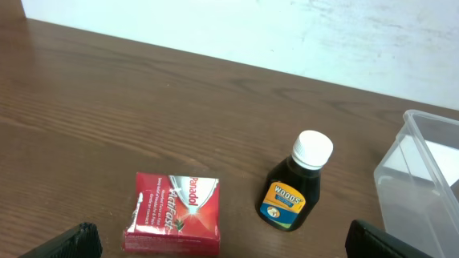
claw tip to the small dark brown bottle distance:
16.8 centimeters
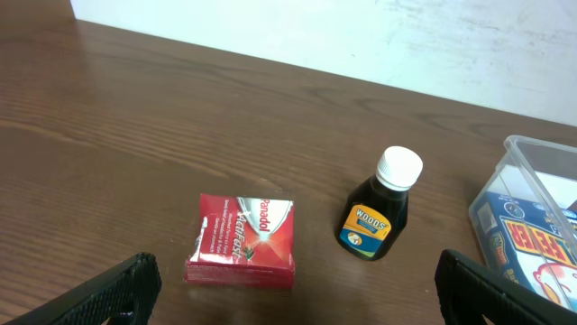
claw tip to the white cap distance:
14.7 centimeters
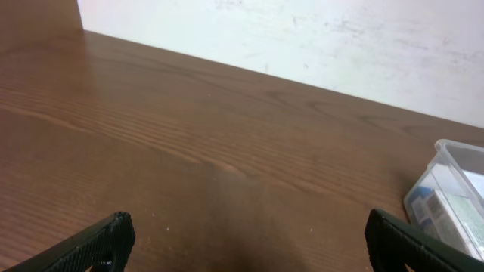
claw tip to the container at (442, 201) distance:
28.6 centimeters
